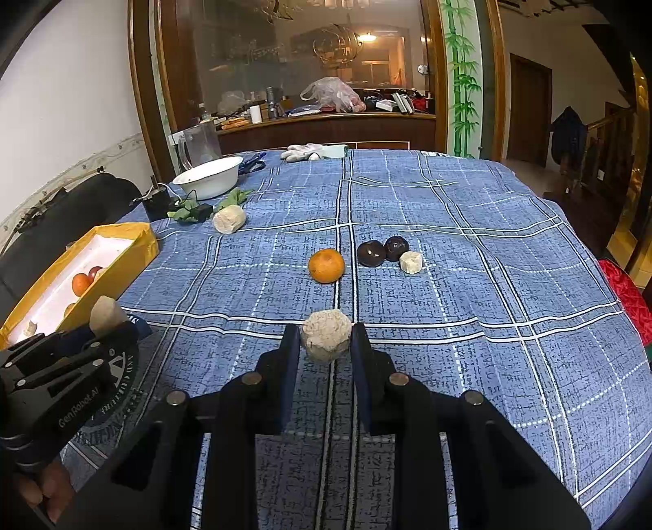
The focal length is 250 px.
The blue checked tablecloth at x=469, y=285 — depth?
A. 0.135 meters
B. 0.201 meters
B
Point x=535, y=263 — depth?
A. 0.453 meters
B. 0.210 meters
B
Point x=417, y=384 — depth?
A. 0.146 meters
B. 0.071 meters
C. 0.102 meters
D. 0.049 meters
B
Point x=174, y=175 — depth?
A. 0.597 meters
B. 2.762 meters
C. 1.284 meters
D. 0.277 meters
C
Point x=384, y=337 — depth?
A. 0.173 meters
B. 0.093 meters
A
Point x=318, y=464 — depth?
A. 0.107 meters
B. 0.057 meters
A
